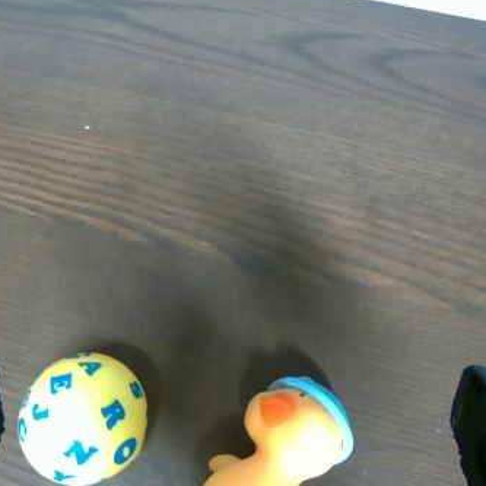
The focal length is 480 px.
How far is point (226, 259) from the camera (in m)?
0.345
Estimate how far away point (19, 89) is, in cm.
42.3
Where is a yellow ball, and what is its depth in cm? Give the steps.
Location: (82, 410)
Opposite edges: (19, 419), (146, 419)
Size in pixels = 146 - 19 = 127 px
True size: about 6.2 cm
Depth = focal length * true size / size in pixels = 480 * 6.2 / 127 = 23.4 cm
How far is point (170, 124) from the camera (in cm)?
41.0
